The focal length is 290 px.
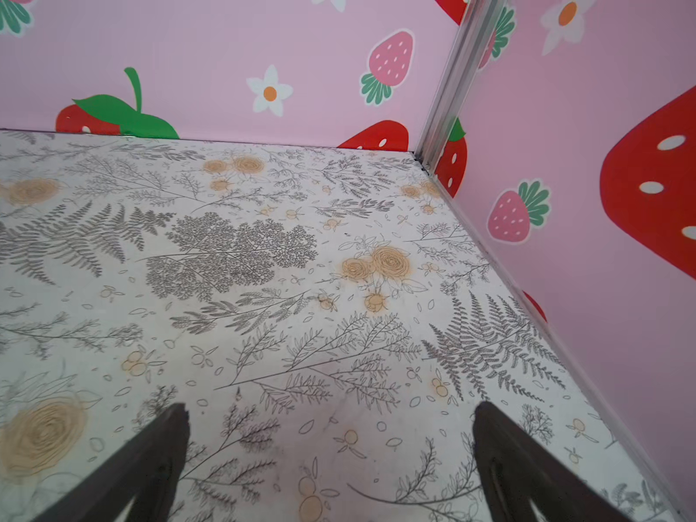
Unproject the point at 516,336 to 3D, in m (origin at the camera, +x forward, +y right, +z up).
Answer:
(0.279, 0.153, -0.065)

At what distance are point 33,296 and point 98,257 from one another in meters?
0.049

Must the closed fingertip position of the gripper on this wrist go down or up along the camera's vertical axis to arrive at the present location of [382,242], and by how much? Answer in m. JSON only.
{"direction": "up", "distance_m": 0.069}

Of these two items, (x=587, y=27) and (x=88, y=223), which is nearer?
(x=88, y=223)

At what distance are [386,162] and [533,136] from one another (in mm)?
189

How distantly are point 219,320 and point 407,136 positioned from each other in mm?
428

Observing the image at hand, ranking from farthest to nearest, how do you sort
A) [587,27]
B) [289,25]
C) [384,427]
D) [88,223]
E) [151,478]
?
[289,25]
[587,27]
[88,223]
[384,427]
[151,478]

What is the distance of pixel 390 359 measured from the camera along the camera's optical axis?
23.6 cm

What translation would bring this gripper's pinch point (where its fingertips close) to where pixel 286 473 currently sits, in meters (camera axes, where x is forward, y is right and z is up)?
(0.076, -0.031, -0.068)

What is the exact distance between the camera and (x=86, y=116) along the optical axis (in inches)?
14.44

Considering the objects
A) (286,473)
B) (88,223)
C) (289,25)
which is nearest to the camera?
(286,473)

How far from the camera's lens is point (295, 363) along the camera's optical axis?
0.709 feet

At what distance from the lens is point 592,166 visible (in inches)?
11.67

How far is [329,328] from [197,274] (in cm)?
12.3

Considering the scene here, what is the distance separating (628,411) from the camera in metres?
0.272

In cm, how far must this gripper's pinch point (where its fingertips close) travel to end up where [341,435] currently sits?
11.1

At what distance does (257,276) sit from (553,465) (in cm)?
23.2

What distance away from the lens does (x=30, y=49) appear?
12.23 inches

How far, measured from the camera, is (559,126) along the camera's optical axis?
1.066 ft

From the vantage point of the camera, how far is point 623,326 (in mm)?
277

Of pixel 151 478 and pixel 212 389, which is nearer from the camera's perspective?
pixel 151 478

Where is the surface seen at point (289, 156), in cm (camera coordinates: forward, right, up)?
(41.2, -8.5, 14.0)

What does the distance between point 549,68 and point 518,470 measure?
0.398 metres

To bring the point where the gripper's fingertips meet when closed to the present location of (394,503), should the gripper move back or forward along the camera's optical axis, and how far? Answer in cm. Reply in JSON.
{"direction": "forward", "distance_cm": 7.9}

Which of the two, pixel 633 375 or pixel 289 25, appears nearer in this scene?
pixel 633 375

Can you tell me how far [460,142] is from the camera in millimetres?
468

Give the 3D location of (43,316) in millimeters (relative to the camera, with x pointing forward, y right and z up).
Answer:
(197, -220, -37)
